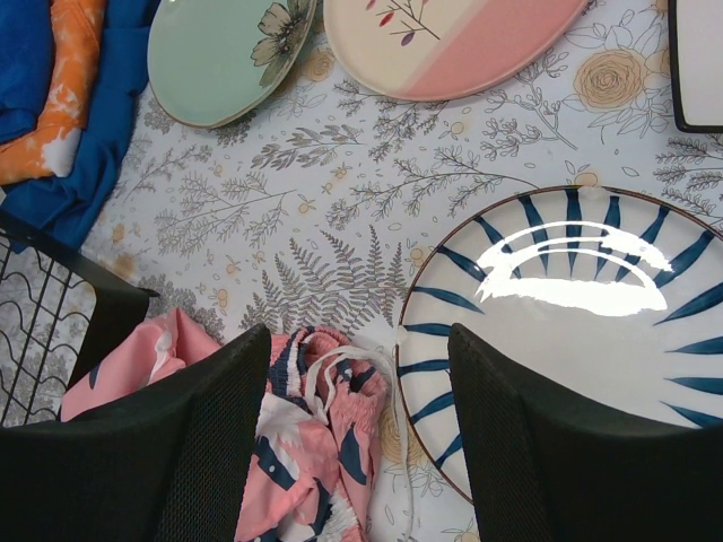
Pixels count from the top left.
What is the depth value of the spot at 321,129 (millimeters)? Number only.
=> 364
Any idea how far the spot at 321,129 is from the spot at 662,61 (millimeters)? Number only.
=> 236
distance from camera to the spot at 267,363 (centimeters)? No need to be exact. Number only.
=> 14
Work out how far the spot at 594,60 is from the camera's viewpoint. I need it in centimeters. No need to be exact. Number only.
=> 28
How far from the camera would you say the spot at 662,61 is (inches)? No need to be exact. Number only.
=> 10
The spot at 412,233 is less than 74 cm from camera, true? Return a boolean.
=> True
